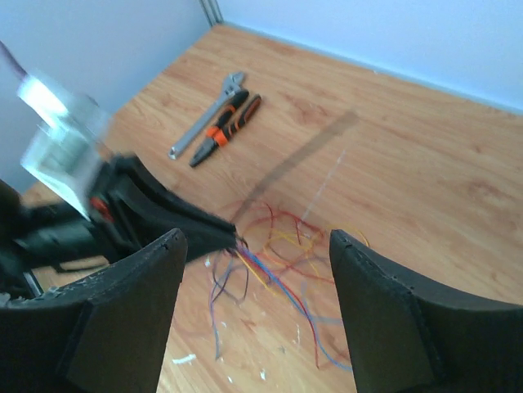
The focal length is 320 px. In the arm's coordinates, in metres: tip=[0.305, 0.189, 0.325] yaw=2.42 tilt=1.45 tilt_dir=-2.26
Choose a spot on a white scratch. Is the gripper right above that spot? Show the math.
White scratch: at (340, 159)
Going straight down, the gripper lands at: (315, 340)
Error right in the image ≈ 0.069 m
Error up in the image ≈ 0.275 m
Image right, in the arm's axes = (cos(yaw), sin(yaw)) = (cos(2.42), sin(2.42)) = (-0.751, 0.661)
Image up, in the arm's axes = (-sin(yaw), cos(yaw)) = (-0.661, -0.751)
Move = error right · image right + error up · image up = 0.069 · (-0.751, 0.661) + 0.275 · (-0.661, -0.751) = (-0.234, -0.161) m
New position = tip + move = (0.305, 0.189) + (-0.234, -0.161) = (0.071, 0.028) m
Length of the move = √((-0.234)² + (-0.161)²) = 0.284 m
Lined up (within 0.02 m)? 0.284 ≥ 0.02, so no
